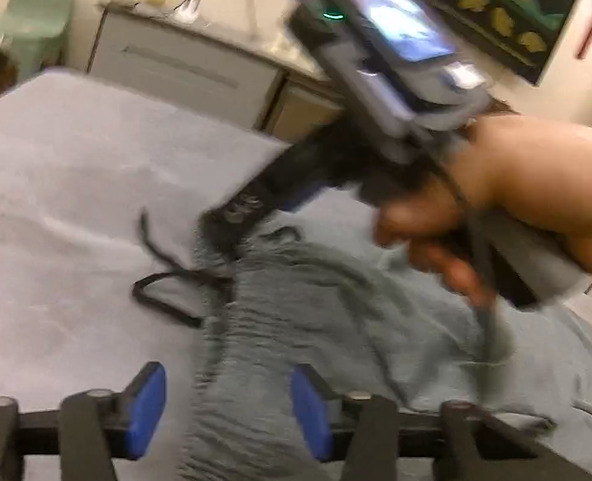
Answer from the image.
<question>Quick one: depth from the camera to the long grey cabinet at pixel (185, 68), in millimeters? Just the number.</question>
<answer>1354</answer>
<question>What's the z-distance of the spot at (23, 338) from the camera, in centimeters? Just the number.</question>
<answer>20</answer>
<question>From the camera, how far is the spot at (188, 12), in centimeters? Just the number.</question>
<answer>140</answer>
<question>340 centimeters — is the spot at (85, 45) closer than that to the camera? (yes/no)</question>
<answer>yes</answer>
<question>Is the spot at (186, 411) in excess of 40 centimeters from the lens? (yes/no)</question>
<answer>no</answer>
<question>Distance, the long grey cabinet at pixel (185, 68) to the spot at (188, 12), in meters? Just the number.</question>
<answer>0.25</answer>
